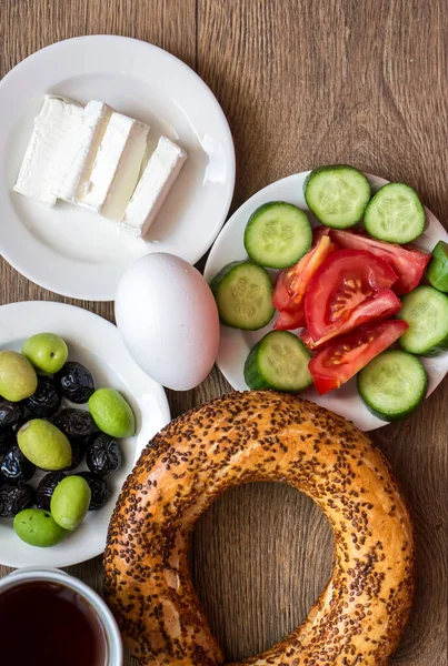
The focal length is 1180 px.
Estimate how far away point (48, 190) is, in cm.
51.0
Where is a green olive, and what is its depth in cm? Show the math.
Location: (38, 527)
Opposite edges: (15, 517), (62, 538)
Size in the image = sqrt((62 - 15)**2 + (538 - 517)**2) = 51 px
Physical size ~ 2.2 cm
Distance = focal length * physical size / size in the image = 1180 * 2.2 / 51 = 50.9 cm
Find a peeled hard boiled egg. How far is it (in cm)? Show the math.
Location: (168, 320)
Opposite edges: (147, 254), (190, 387)
Size in the image = sqrt((190 - 147)**2 + (387 - 254)**2) = 140 px
Physical size ~ 5.7 cm
Distance = focal length * physical size / size in the image = 1180 * 5.7 / 140 = 48.0 cm
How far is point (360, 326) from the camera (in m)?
0.502
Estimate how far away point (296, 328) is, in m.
0.509
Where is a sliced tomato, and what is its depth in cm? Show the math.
Location: (359, 318)
Opposite edges: (307, 345), (397, 296)
Size in the image = sqrt((397 - 307)**2 + (345 - 296)**2) = 102 px
Physical size ~ 4.3 cm
Distance = focal length * physical size / size in the image = 1180 * 4.3 / 102 = 49.7 cm
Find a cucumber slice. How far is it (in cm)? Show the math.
Location: (392, 384)
Opposite edges: (372, 412), (414, 356)
Size in the image = sqrt((414 - 372)**2 + (412 - 356)**2) = 70 px
Physical size ~ 2.9 cm
Distance = focal length * physical size / size in the image = 1180 * 2.9 / 70 = 48.9 cm
